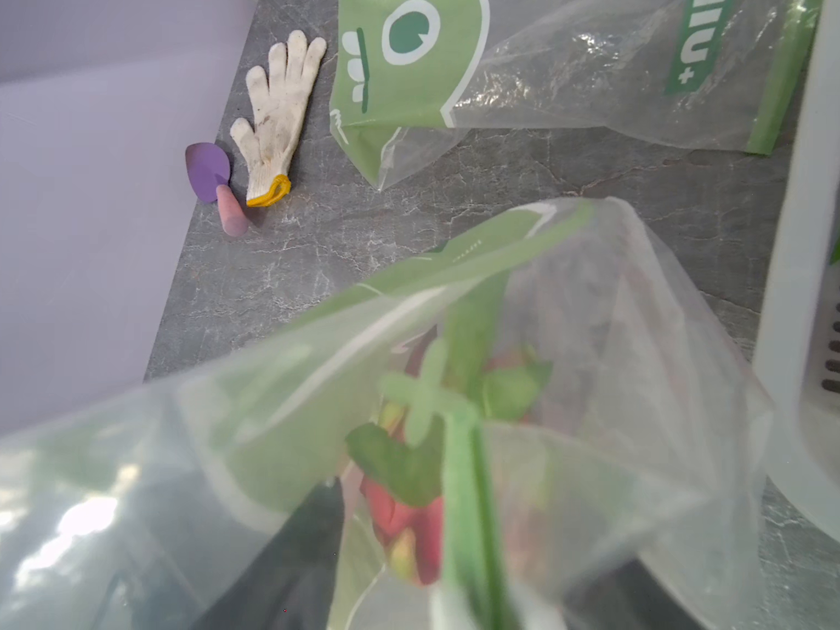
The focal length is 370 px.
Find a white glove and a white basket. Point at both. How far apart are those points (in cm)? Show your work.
White glove: pixel (266, 142), depth ≈ 45.3 cm
White basket: pixel (826, 334), depth ≈ 19.4 cm
Offset across the image ≈ 46.1 cm
Depth offset = 45.3 − 19.4 = 25.9 cm
Straight-line distance = √(offset across the image² + depth offset²) = √(46.1² + 25.9²) = 52.9 cm
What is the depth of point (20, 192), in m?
0.42
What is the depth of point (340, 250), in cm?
37.5
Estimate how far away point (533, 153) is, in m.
0.29
